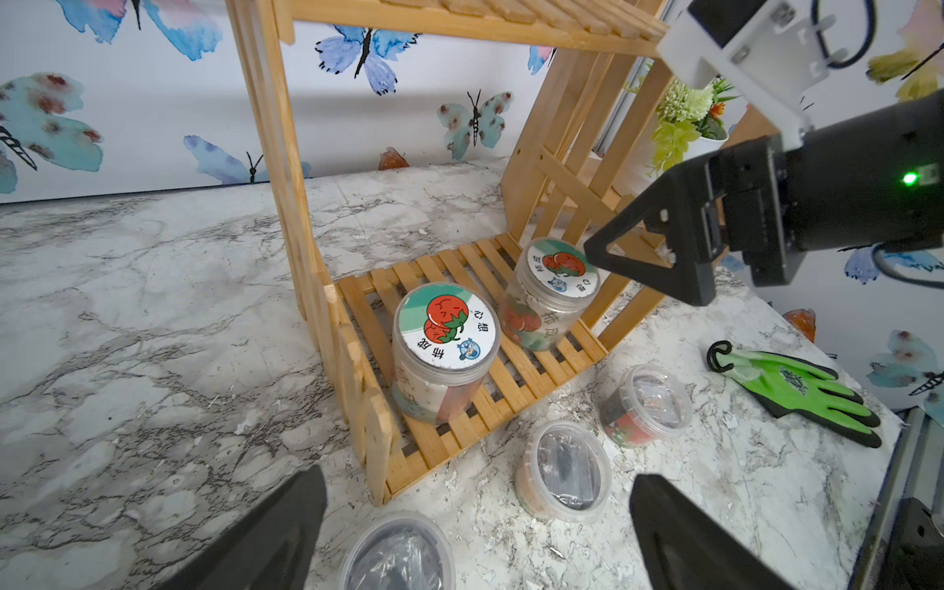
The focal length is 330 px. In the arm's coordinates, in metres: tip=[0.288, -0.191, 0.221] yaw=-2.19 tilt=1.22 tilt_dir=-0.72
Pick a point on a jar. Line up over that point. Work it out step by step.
Jar: at (447, 340)
Spot straight below the gripper: (418, 558)
Gap right in the image ~ 0.002 m
Gap up in the image ~ 0.116 m
Image right, in the arm's axes = (cos(yaw), sin(yaw)) = (cos(-2.19), sin(-2.19)) = (-0.580, -0.814)
Image up, in the arm's axes = (-sin(yaw), cos(yaw)) = (0.814, -0.580)
Move = gap right * image right + gap up * image up = 0.002 * (-0.580, -0.814) + 0.116 * (0.814, -0.580) = (0.093, -0.069) m
New position = tip + move = (0.288, -0.191) + (0.093, -0.069) = (0.381, -0.260) m
Length of the move = sqrt(0.093**2 + (-0.069)**2) = 0.116 m
Lined up before moving (within 0.02 m)? 0.116 >= 0.02, so no
